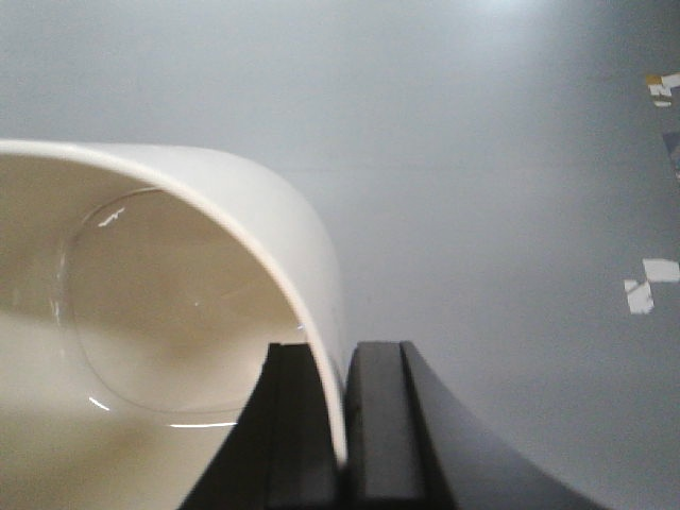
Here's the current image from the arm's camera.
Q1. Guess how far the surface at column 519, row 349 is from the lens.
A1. 115.1 centimetres

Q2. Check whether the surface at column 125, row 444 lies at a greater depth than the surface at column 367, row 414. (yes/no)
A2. yes

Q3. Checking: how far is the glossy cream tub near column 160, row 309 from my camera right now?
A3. 18.0 centimetres

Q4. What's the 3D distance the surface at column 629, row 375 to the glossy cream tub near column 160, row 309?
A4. 113.8 centimetres

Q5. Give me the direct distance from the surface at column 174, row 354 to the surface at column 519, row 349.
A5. 108.7 centimetres

